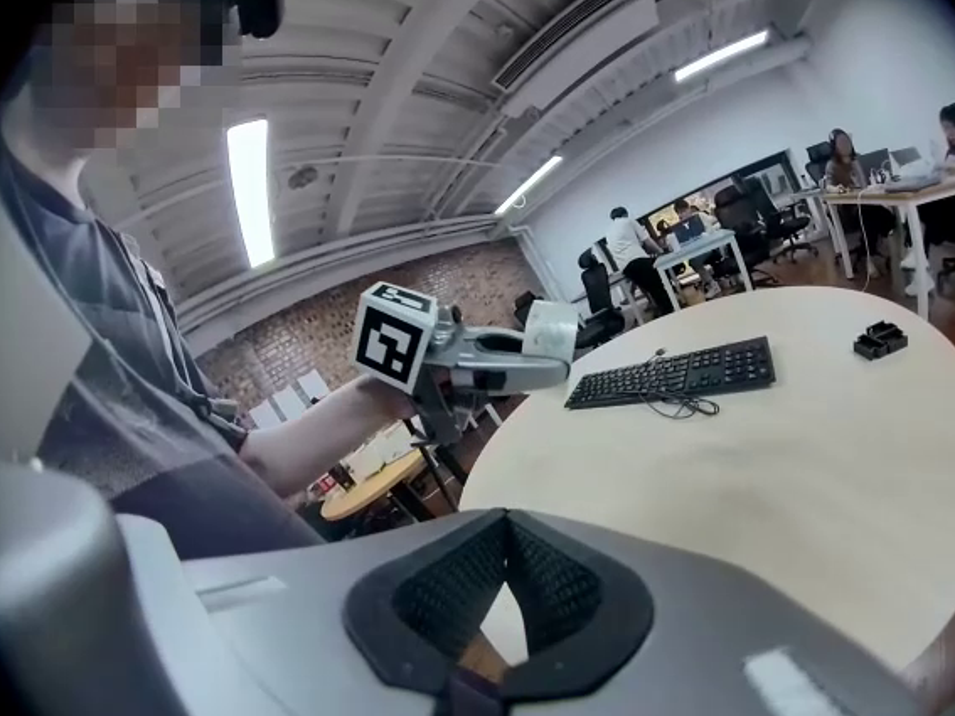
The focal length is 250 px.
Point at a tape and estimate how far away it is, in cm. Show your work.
Location: (549, 319)
Opposite edges: (524, 327), (574, 335)
Apparent span = √((574 − 524)² + (335 − 327)²) = 51 px
Real span ≈ 4.7 cm
Depth = focal length × real span / apparent span = 250 × 4.7 / 51 = 23.0 cm
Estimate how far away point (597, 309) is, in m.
2.352
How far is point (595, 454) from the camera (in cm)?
41.3
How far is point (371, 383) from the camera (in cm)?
23.2
